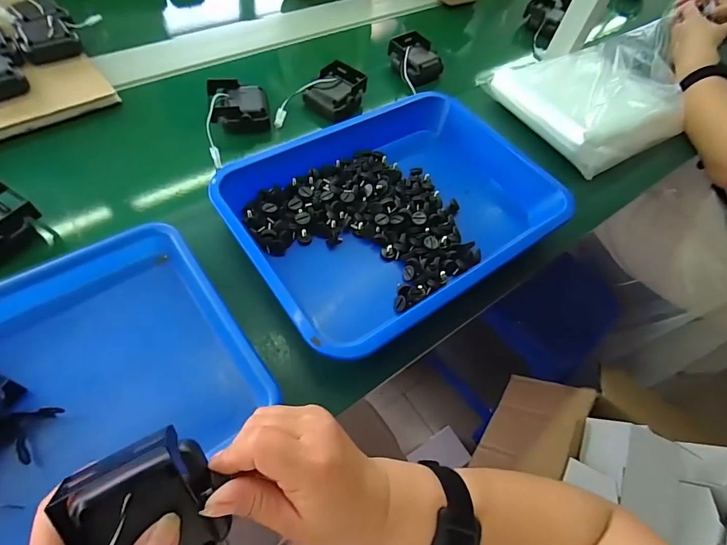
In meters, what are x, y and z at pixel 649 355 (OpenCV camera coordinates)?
(0.648, 0.188, 0.924)

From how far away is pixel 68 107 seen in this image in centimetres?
50.8

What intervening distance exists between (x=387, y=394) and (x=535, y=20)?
96.0 centimetres

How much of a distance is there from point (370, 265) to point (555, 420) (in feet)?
1.727

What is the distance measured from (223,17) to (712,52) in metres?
0.952

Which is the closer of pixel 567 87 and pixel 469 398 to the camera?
pixel 567 87

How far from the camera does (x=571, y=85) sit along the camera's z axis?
64.0 cm

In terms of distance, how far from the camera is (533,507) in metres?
0.296

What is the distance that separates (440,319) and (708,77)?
615 millimetres

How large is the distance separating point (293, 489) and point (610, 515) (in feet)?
0.796

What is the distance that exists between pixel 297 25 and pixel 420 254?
1.988 ft

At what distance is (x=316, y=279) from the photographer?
0.436 metres

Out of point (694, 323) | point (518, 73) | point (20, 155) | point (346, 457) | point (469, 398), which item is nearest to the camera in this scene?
point (346, 457)

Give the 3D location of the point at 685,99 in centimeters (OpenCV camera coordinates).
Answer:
(53.4, -28.7, 66.6)

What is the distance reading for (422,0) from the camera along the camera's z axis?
2.651 feet

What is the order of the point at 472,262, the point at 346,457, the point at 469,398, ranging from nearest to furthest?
the point at 346,457, the point at 472,262, the point at 469,398

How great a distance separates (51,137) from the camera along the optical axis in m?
0.513

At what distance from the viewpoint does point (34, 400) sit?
333 millimetres

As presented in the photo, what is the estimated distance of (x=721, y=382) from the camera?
1390 mm

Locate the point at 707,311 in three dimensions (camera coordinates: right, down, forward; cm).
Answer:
(67.9, 7.7, 80.5)

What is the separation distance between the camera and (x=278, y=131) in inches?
22.52

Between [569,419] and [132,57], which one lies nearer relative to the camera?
[132,57]

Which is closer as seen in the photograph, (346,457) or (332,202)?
(346,457)
